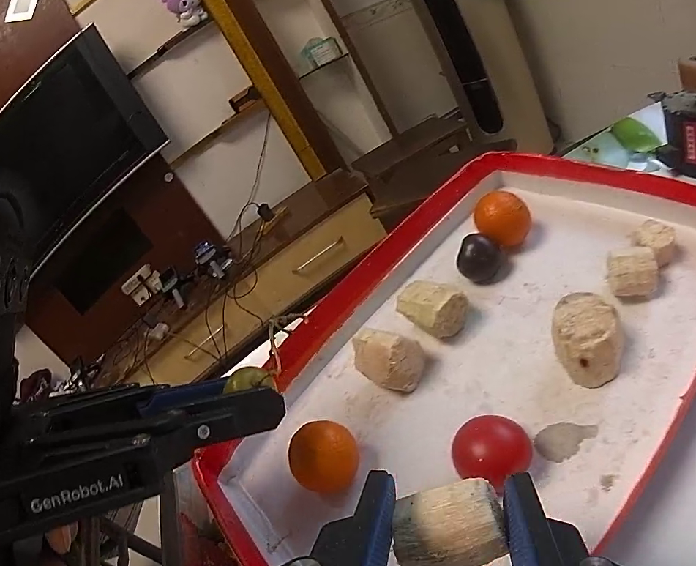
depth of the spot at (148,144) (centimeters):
173
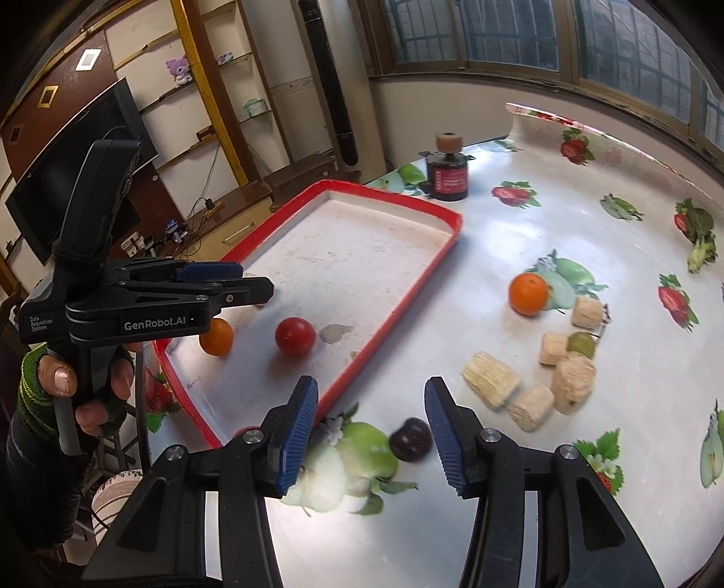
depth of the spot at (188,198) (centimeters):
161
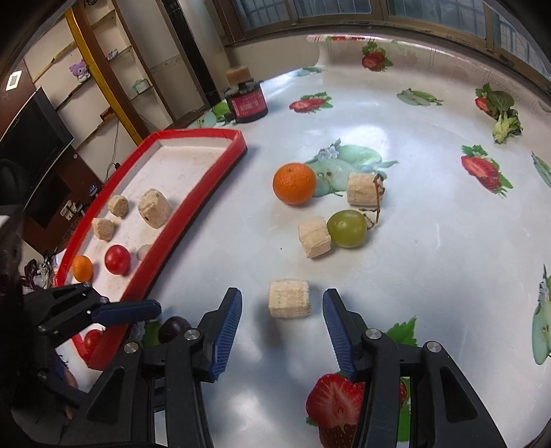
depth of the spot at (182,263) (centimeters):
18
